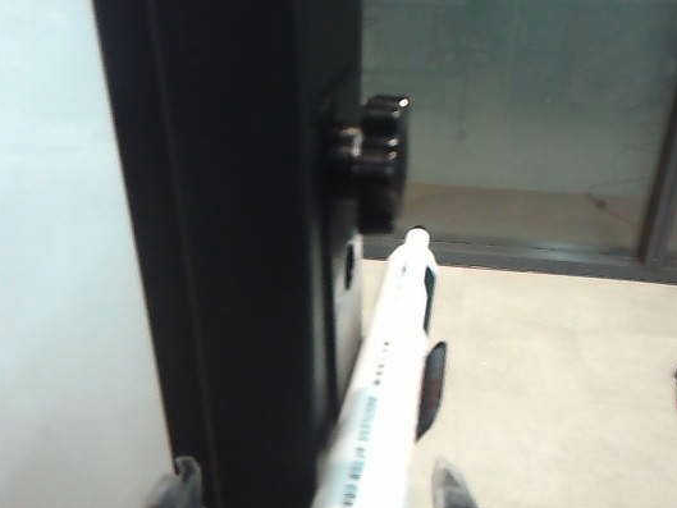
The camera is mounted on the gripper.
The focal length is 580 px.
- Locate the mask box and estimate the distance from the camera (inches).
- no mask box in view
- delta depth the point at (392,9) vs the point at (288,275)? No need to be exact.
- 50 inches
- Where in the image do you see the slim white plastic pen, and how far from the camera (in inches)?
- (383,397), 4 inches
